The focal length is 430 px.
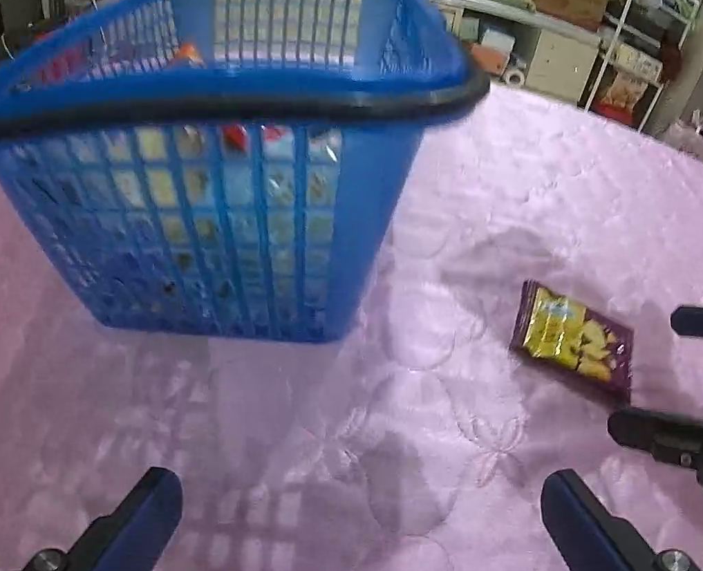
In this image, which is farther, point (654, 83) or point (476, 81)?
point (654, 83)

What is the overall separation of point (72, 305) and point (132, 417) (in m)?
0.076

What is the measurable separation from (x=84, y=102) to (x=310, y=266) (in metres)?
0.089

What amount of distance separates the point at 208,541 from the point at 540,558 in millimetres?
124

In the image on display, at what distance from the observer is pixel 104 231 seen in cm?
12.5

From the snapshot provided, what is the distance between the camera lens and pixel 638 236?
277 mm

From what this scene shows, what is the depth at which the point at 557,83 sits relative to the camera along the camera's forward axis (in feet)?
4.705

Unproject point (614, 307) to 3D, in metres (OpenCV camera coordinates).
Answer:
(0.157, 0.009, 0.219)

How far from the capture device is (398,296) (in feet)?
0.667

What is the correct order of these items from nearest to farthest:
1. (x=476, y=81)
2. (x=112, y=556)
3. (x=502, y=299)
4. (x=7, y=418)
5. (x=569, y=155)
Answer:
1. (x=112, y=556)
2. (x=476, y=81)
3. (x=7, y=418)
4. (x=502, y=299)
5. (x=569, y=155)

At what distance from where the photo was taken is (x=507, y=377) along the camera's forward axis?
0.178 metres

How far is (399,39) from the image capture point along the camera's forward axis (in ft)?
0.723

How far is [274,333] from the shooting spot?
0.174m

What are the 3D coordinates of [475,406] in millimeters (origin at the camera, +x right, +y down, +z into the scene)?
(53, 50, 167)

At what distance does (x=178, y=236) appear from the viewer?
0.128m

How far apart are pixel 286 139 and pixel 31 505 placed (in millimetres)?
163

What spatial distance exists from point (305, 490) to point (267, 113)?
122 millimetres

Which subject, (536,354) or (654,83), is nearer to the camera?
(536,354)

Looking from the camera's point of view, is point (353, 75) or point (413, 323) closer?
point (353, 75)

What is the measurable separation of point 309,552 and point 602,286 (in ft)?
0.729

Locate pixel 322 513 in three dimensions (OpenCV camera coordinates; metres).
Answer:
(-0.011, 0.079, 0.132)

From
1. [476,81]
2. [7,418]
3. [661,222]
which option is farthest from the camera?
[661,222]

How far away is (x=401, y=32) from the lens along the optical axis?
21.9 cm
